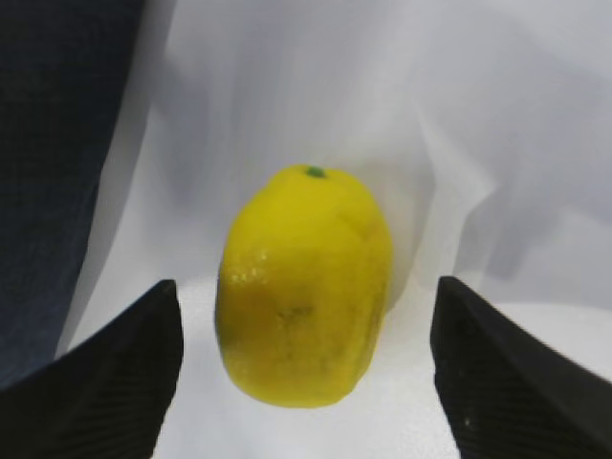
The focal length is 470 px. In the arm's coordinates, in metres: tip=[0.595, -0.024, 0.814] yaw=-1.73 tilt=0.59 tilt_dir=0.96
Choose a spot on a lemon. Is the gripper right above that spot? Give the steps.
Lemon: at (305, 286)
Where the gripper would land: (303, 310)
Gap right in the image ≈ 0.005 m
Gap up in the image ≈ 0.010 m
Image right, in the arm's axes = (cos(yaw), sin(yaw)) = (cos(-1.73), sin(-1.73)) = (-0.159, -0.987)
Image up, in the arm's axes = (-sin(yaw), cos(yaw)) = (0.987, -0.159)
Move = gap right × image right + gap up × image up = 0.005 × (-0.159, -0.987) + 0.010 × (0.987, -0.159) = (0.009, -0.007) m
New position = tip + move = (0.595, -0.024) + (0.009, -0.007) = (0.604, -0.031) m
Length of the move = √(0.009² + (-0.007)²) = 0.011 m
Lined up (within 0.02 m)? 0.011 < 0.02, so yes
